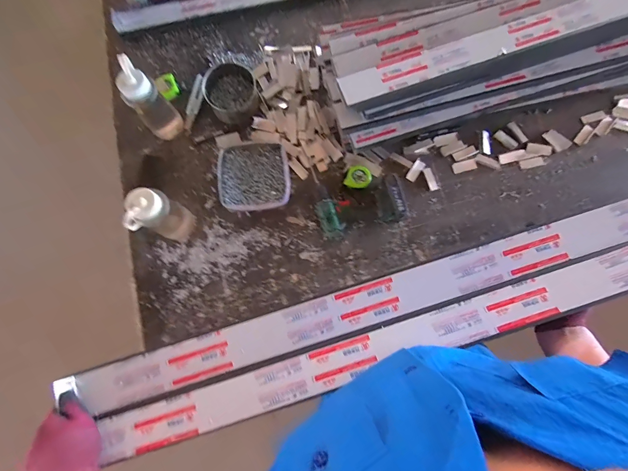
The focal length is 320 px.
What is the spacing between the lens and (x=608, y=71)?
832 millimetres

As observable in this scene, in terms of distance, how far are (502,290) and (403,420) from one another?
1.247 ft

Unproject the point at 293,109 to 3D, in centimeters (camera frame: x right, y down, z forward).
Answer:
(-5.9, -36.0, 90.9)

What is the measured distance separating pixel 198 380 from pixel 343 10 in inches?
43.69

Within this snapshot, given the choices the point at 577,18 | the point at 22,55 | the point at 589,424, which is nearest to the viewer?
the point at 589,424

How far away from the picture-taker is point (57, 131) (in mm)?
1229

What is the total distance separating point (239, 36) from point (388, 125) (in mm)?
573

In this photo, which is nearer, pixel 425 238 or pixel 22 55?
pixel 425 238

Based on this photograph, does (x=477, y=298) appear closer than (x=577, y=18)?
Yes

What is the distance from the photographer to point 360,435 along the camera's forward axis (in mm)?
302

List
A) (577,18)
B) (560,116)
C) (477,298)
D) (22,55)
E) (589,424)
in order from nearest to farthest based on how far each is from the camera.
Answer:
1. (589,424)
2. (477,298)
3. (577,18)
4. (560,116)
5. (22,55)

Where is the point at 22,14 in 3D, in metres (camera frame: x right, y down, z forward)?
(-1.069, -0.813, 1.169)

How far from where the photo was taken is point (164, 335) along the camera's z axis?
32.06 inches

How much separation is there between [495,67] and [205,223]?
83.0 cm

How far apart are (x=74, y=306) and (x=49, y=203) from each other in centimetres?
39.1

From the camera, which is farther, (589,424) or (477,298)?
(477,298)

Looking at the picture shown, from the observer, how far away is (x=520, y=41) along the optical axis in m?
0.715

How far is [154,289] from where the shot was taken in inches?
33.09

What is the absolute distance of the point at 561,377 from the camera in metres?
0.299

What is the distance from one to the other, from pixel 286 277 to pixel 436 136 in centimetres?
57.7

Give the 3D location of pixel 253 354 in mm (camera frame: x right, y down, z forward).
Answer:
(-106, 207, 554)

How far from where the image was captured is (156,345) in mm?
810

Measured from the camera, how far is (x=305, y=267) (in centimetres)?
84.0
